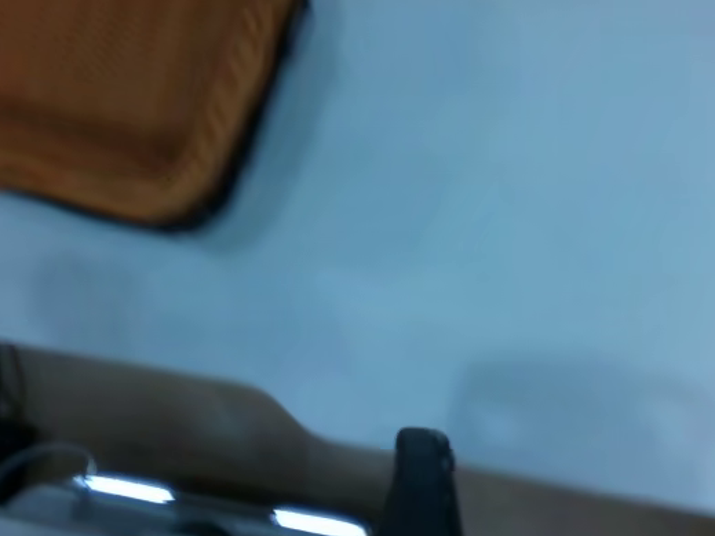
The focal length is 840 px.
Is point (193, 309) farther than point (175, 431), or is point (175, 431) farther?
point (175, 431)

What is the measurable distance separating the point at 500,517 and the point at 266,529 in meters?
0.452

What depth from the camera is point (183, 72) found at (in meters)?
0.537

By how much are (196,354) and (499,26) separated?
0.928ft

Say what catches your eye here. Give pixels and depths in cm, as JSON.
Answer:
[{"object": "brown basket", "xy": [75, 57], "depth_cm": 54.5}]

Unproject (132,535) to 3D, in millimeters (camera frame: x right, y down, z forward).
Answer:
(-215, 257, 806)

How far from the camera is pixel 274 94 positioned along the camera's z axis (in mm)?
541

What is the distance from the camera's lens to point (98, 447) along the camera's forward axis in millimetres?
1301

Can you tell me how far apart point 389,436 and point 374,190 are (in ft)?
0.505

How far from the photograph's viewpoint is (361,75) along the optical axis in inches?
21.15

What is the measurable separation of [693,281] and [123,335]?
35.4 cm

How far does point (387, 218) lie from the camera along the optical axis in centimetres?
53.0

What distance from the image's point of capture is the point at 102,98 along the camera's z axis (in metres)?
0.541

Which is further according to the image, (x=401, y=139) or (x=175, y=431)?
(x=175, y=431)

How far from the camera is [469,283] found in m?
0.524

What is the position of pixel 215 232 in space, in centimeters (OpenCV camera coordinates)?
(-9.2, -2.3, 53.9)

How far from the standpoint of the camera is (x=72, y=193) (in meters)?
0.421
